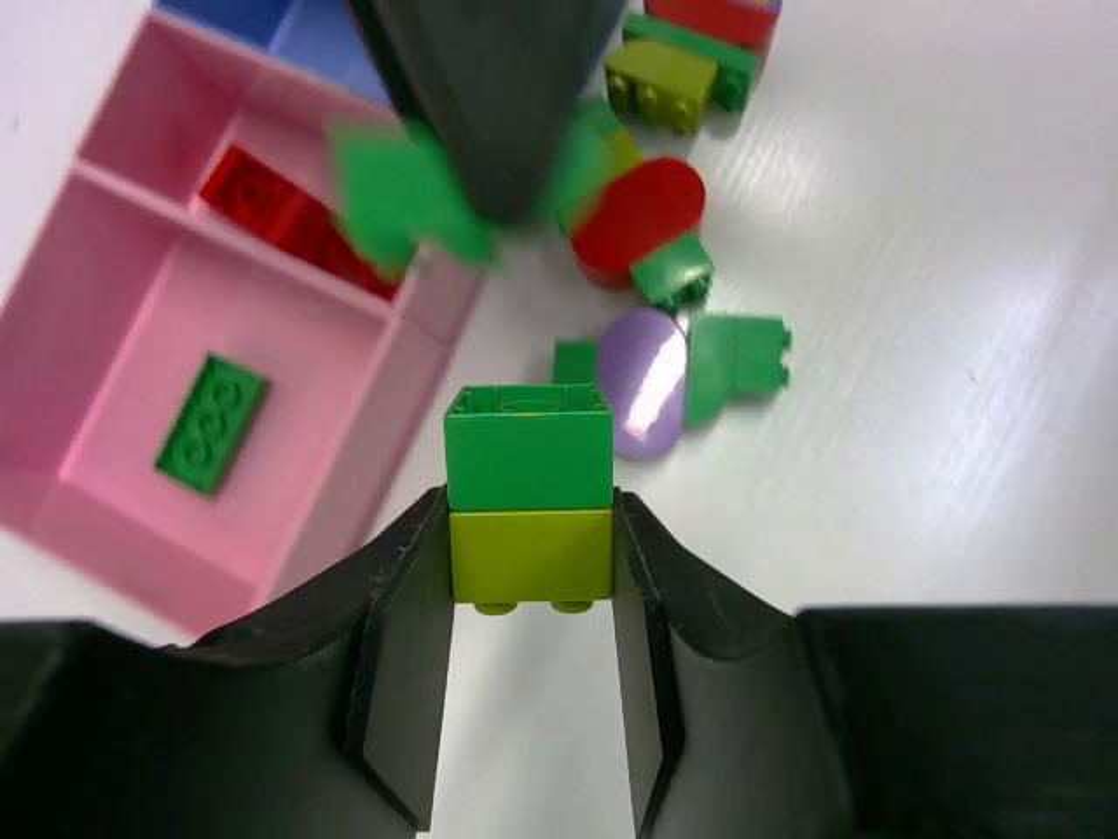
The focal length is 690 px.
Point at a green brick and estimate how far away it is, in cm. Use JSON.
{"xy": [530, 446], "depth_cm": 12.8}
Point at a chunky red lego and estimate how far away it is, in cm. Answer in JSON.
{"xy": [654, 205], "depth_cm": 29.7}
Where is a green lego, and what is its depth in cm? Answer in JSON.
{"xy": [227, 394], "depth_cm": 33.4}
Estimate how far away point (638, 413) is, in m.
0.290
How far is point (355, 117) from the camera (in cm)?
29.3
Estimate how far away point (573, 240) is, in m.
0.301
